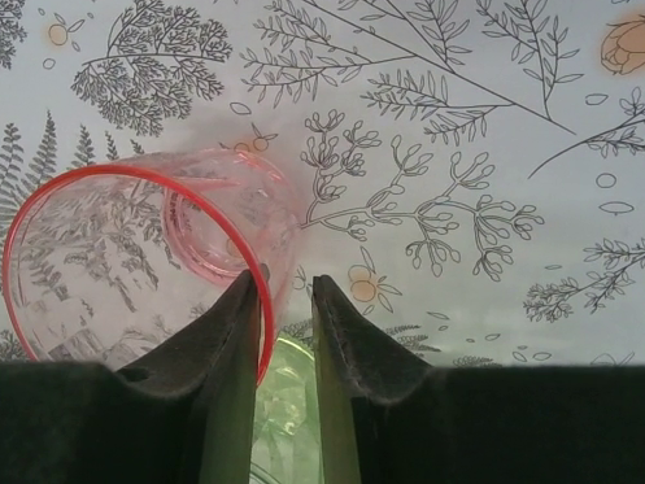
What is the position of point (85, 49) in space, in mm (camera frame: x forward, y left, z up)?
(210, 103, 83)

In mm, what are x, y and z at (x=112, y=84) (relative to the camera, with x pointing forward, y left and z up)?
(214, 92, 68)

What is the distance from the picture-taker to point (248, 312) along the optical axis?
0.11 meters

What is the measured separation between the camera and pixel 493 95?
19.0cm

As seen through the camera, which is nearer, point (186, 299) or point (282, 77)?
point (282, 77)

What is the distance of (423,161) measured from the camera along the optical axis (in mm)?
202

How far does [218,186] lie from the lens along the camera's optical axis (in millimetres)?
212

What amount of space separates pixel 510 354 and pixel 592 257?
0.173 ft

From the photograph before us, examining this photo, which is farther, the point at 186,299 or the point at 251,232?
the point at 186,299

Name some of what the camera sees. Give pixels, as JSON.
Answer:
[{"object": "pink glass", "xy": [134, 258]}]

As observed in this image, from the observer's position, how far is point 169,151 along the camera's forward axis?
220 mm

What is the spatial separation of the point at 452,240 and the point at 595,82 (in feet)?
0.25

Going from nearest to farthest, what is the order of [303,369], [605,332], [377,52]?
[377,52] < [605,332] < [303,369]

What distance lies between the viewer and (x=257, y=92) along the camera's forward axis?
0.670 feet

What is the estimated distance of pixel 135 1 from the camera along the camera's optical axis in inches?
7.87

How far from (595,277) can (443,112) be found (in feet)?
0.29

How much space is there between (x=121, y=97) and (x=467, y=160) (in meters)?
0.15

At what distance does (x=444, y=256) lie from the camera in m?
0.21
